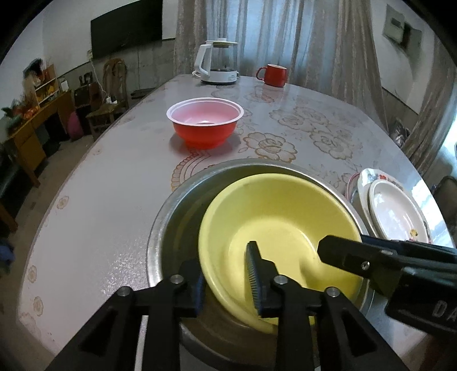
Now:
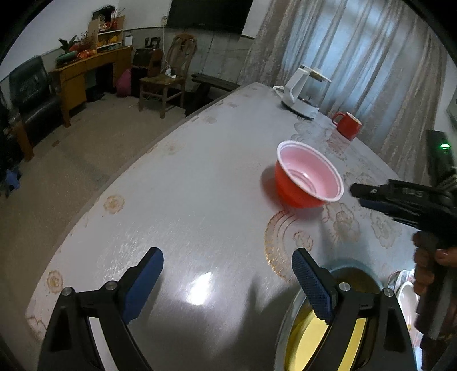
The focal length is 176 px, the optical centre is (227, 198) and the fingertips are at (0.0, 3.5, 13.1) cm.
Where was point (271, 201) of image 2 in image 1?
[180, 154]
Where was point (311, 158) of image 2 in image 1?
[211, 105]
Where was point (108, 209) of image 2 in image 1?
[59, 207]
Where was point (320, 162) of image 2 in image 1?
[221, 105]
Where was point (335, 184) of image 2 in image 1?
[235, 111]
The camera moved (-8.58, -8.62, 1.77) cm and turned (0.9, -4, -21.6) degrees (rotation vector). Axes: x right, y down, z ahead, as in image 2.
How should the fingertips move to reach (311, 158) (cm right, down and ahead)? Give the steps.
Match in image 1: (211, 105)
Lens distortion: too large to triangulate
Estimated depth ~ 26.3 cm
Right of the camera ~ 13.9 cm
Down from the camera ~ -6.7 cm
From the fingertips = (right, down, depth) - fingertips = (13.9, -6.7, 26.3) - (0.0, 3.5, 13.1) = (13.9, -10.2, 13.2) cm
Between the fingers? no
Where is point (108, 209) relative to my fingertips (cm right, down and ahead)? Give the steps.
Match in image 1: (59, 207)
Lens distortion: too large to triangulate
Estimated depth ~ 16.8 cm
Right of the camera ~ -13.6 cm
Down from the camera ~ 1.2 cm
From the fingertips = (right, down, depth) - fingertips = (-13.6, 1.2, 16.8) - (0.0, 3.5, 13.1) = (-13.6, -2.3, 3.7) cm
Between the fingers? no
